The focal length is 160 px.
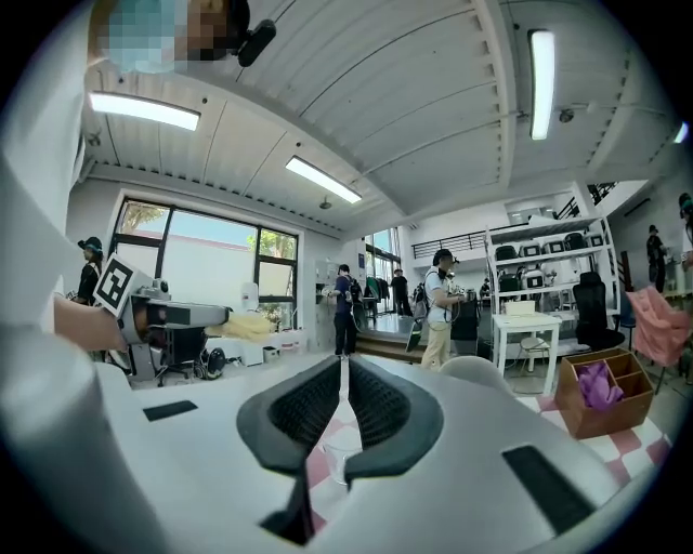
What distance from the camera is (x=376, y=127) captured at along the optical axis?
1.432 m

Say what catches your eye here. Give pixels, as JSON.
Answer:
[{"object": "cup", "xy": [337, 461]}]

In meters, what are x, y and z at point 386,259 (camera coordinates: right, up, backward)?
(1.578, 0.591, -5.999)

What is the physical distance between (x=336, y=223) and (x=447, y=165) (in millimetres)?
2680

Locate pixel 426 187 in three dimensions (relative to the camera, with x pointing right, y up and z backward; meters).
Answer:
(1.437, 1.526, -2.491)

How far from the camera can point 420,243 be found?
5.994 meters

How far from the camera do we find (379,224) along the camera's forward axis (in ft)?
11.750

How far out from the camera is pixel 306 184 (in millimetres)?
2426

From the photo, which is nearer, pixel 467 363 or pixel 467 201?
pixel 467 363

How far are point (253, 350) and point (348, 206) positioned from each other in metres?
3.139

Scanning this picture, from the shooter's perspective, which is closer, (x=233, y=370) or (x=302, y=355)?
(x=233, y=370)

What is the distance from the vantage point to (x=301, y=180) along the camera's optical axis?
7.604 ft

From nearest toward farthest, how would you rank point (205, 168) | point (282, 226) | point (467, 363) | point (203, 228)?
point (467, 363) < point (205, 168) < point (203, 228) < point (282, 226)

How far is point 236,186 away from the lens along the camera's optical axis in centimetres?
226.5

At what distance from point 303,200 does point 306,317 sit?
2.284 metres

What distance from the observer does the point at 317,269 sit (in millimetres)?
3200

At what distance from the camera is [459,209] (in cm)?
263.4

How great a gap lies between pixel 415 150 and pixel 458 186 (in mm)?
1253
